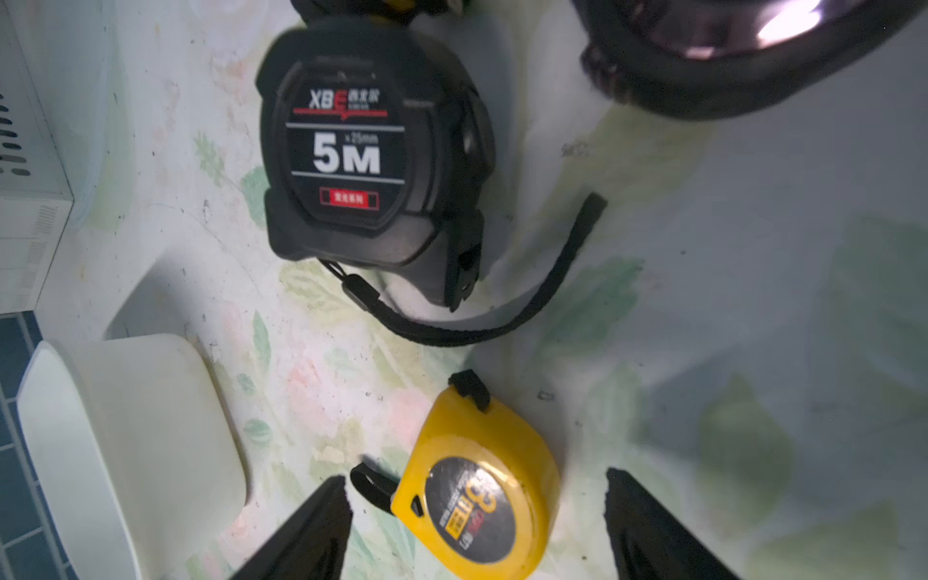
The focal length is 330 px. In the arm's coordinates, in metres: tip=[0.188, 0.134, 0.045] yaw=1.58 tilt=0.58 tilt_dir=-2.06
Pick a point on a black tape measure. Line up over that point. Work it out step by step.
Black tape measure: at (378, 150)
Going straight down, the gripper lands at: (486, 467)
Gap right in the picture ≈ -0.025 m
Gap up in the picture ≈ 0.088 m
Picture right, in the arm's axes = (cos(yaw), sin(yaw)) = (cos(1.58), sin(1.58)) = (-0.009, 1.000)
Picture up, in the arm's axes = (-sin(yaw), cos(yaw)) = (-1.000, -0.009)
Move = gap right × picture right + gap up × picture up = -0.025 × (-0.009, 1.000) + 0.088 × (-1.000, -0.009) = (-0.088, -0.026) m
Target = tip + move = (0.188, 0.134) + (-0.088, -0.026) = (0.100, 0.108) m
Distance to move = √((-0.088)² + (-0.026)²) = 0.092 m
Lined up already (within 0.02 m)? 0.092 ≥ 0.02, so no
